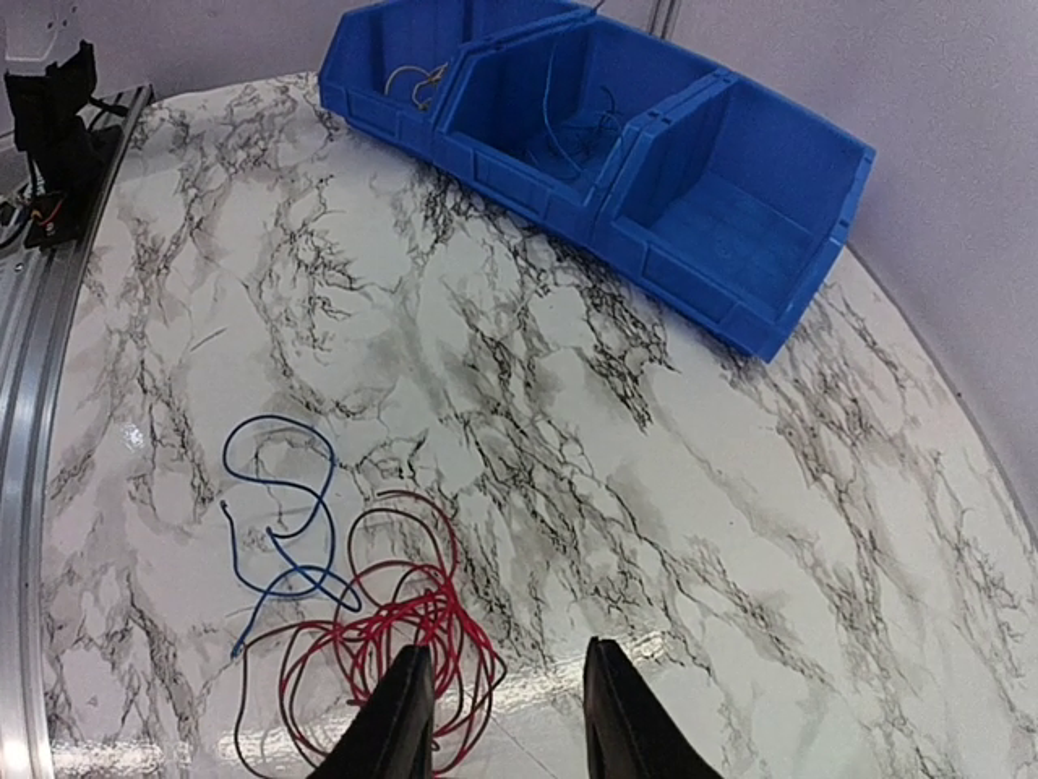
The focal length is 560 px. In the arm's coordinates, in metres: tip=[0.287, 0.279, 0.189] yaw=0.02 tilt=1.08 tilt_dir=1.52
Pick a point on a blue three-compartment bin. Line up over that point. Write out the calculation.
Blue three-compartment bin: at (628, 145)
Where the gripper would land: (462, 708)
Gap right in the image ≈ 0.093 m
Gap up in the image ≈ 0.314 m
Image right, in the arm's axes = (cos(yaw), sin(yaw)) = (cos(0.02), sin(0.02)) = (1.000, 0.020)
Image up, in the arm's axes = (-sin(yaw), cos(yaw)) = (-0.020, 1.000)
Move = gap right * image right + gap up * image up = 0.093 * (1.000, 0.020) + 0.314 * (-0.020, 1.000) = (0.087, 0.316) m
Goal = tip + move = (0.287, 0.279) + (0.087, 0.316) = (0.374, 0.595) m
Distance to move = sqrt(0.087^2 + 0.316^2) = 0.328 m
Lined up already (within 0.02 m)? 0.328 >= 0.02, so no
